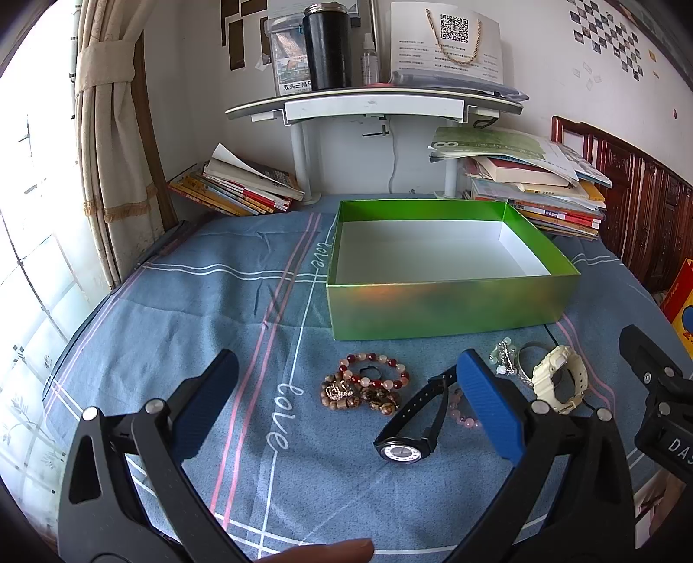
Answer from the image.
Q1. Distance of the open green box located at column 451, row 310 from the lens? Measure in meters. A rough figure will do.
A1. The open green box located at column 451, row 310 sits about 0.23 m away.

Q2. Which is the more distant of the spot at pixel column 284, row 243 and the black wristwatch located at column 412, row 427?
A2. The spot at pixel column 284, row 243 is the farther one.

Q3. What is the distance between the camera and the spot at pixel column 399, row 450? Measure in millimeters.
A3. Close to 153 mm.

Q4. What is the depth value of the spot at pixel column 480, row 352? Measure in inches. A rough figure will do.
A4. The camera is 9 in from the spot at pixel column 480, row 352.

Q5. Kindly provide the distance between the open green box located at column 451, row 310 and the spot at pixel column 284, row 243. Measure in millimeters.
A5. Around 303 mm.

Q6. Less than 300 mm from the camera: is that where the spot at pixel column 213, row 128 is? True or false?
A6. false

